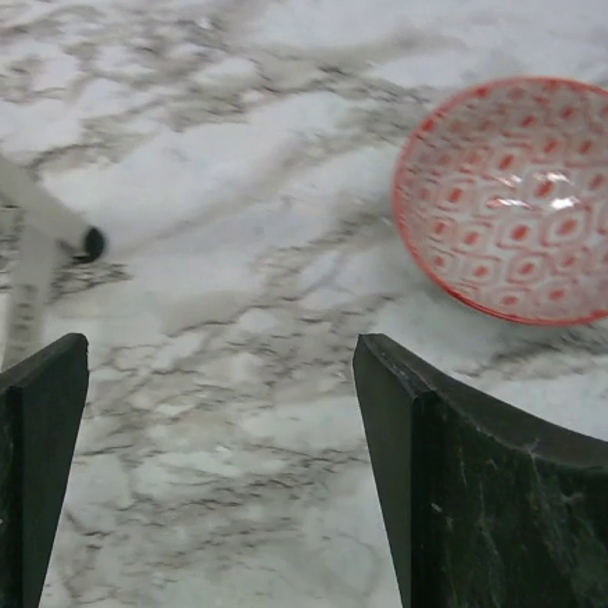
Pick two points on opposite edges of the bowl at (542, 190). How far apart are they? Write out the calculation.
Actual size ≈ 11.2 cm
Opposite edges: (540, 78), (540, 324)
Size in the image = 324 − 78 = 246 px
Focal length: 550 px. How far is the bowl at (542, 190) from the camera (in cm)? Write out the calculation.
Distance from the camera = focal length × actual size / size in the image = 550 × 11.2 / 246 = 25.0 cm
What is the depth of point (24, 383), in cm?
10.5
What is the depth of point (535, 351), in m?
0.265
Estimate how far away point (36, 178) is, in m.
0.365
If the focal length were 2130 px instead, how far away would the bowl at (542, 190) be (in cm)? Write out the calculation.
Distance from the camera = focal length × actual size / size in the image = 2130 × 11.2 / 246 = 97.0 cm
